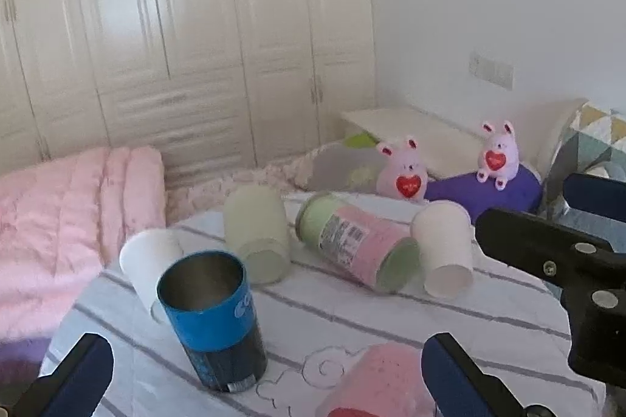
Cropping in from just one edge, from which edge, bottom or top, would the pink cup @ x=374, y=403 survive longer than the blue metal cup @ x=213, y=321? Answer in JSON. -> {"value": "top"}
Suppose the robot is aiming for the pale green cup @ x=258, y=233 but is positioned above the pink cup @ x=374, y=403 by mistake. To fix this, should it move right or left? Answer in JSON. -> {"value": "left"}
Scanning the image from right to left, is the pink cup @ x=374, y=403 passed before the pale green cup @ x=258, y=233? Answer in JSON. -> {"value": "yes"}
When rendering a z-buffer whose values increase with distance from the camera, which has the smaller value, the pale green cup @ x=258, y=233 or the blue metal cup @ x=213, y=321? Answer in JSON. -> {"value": "the blue metal cup"}
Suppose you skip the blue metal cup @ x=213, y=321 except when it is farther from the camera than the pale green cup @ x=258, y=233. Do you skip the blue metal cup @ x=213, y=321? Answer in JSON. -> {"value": "yes"}
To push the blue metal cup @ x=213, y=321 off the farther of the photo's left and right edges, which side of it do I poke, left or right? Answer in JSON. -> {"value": "left"}
